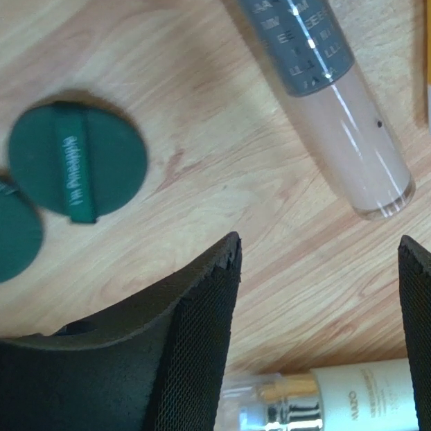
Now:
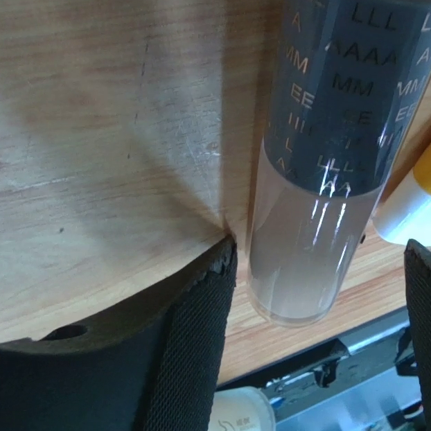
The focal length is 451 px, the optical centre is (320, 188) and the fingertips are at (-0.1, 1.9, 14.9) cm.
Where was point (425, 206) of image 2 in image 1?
out of view
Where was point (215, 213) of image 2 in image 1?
[306, 157]
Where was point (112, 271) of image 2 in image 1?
[266, 216]
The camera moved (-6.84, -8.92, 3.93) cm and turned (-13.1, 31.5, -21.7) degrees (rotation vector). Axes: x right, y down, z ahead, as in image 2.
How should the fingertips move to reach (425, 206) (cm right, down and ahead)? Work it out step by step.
In image 1: out of view, so can't triangulate
Estimated depth ≈ 15.3 cm
Right of the camera = (x - centre x) * depth / focal length = (425 - 320) * 15.3 / 451 = 3.6 cm
Down from the camera = (y - centre y) * depth / focal length = (206 - 188) * 15.3 / 451 = 0.6 cm
Offset = (right, down, depth) - fingertips = (3.6, 0.6, 15.3) - (-0.1, 1.9, 14.9) = (3.7, -1.3, 0.4) cm
Between the fingers? maybe
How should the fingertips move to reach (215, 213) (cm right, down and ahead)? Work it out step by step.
In image 1: (306, 157)
Lens distortion: small
Corrected for the turn = (306, 157) rotated by (13.1, -31.5, 21.7) degrees = (62, -25)
Parallax in y = -25 - 213 = -238 px
Pixels from centre = -25 - 188 = -213 px
Depth = (focal length * move down - pixels from centre * move ahead) / parallax = (451 * (-8.92) - (-213) * 3.93) / (-238) = (-4022.92 - (-837.09)) / (-238) = -3185.83 / (-238) = 13.4 cm
Right of the camera = (x - centre x) * depth / focal length = (215 - 320) * 13.4 / 451 = -3.1 cm
Down from the camera = (y - centre y) * depth / focal length = (213 - 188) * 13.4 / 451 = 0.7 cm
Offset = (right, down, depth) - fingertips = (-3.1, 0.7, 13.4) - (-0.1, 1.9, 14.9) = (-3.0, -1.2, -1.5) cm
Between the fingers? no
